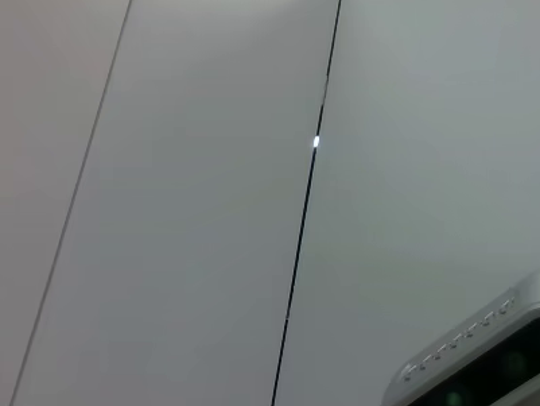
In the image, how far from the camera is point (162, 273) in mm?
698

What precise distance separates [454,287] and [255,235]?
0.220 metres

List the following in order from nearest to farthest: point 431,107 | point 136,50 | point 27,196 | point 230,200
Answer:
point 27,196 → point 136,50 → point 230,200 → point 431,107

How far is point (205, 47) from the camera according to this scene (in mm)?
767

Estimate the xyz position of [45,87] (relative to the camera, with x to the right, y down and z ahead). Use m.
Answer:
(-0.153, -0.079, 0.561)

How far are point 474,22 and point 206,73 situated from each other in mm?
397

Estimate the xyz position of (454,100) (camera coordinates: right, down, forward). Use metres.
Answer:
(0.216, -0.120, 0.968)

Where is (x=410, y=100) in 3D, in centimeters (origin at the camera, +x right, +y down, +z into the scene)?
(16.7, -12.2, 98.7)

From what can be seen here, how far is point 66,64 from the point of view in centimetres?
58.3

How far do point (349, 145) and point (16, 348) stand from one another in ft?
1.790

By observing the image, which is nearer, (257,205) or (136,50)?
(136,50)

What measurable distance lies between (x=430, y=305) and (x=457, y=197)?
0.128 metres

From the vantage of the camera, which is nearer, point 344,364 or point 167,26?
point 167,26

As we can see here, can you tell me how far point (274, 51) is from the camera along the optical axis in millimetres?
910

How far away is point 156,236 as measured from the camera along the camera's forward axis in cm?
69.1

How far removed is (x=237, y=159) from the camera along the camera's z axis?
0.827 metres

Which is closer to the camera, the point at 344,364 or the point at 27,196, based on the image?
the point at 27,196

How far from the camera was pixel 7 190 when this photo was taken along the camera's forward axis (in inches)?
20.80

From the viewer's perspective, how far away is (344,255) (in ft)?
3.052

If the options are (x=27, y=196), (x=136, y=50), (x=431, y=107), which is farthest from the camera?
(x=431, y=107)

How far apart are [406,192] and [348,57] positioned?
206 millimetres

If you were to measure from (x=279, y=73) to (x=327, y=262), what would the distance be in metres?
0.220

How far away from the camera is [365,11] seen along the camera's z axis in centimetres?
106.2
